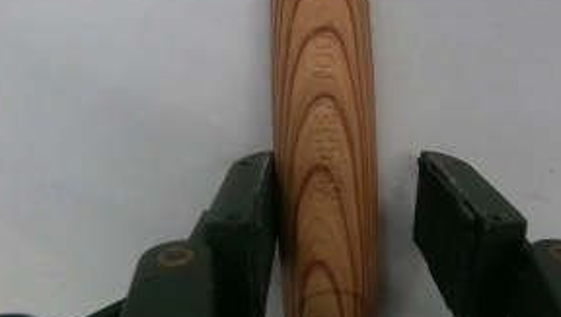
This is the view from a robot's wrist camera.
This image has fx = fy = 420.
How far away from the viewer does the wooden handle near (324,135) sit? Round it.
From the lens, the wooden handle near (324,135) is about 3 inches away.

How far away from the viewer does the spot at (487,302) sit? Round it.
From the lens, the spot at (487,302) is about 3 inches away.

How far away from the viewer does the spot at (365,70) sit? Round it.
From the lens, the spot at (365,70) is about 4 inches away.

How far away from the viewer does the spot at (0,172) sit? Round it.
From the lens, the spot at (0,172) is about 5 inches away.

